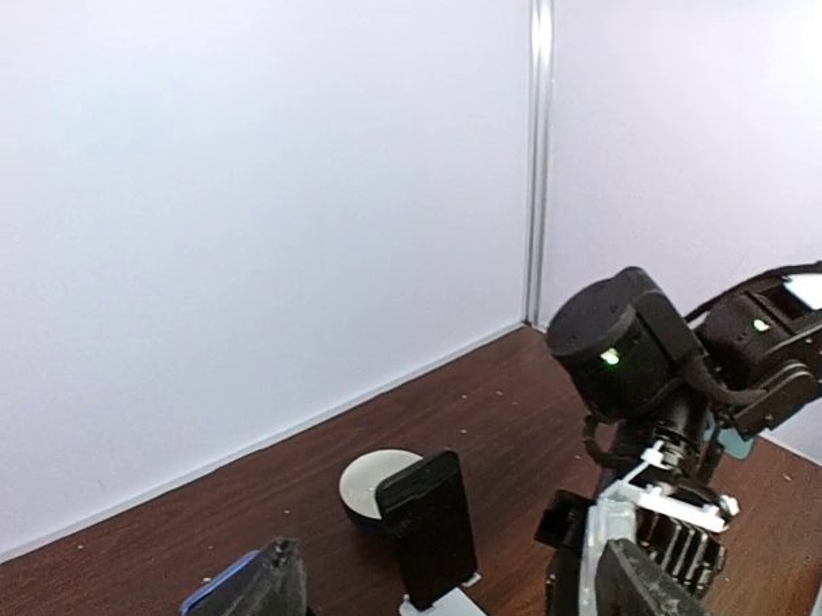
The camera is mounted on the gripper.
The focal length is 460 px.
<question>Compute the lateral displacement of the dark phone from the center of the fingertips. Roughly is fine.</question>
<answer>Left by 2 centimeters</answer>
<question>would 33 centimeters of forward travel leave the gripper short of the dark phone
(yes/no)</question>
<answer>No</answer>
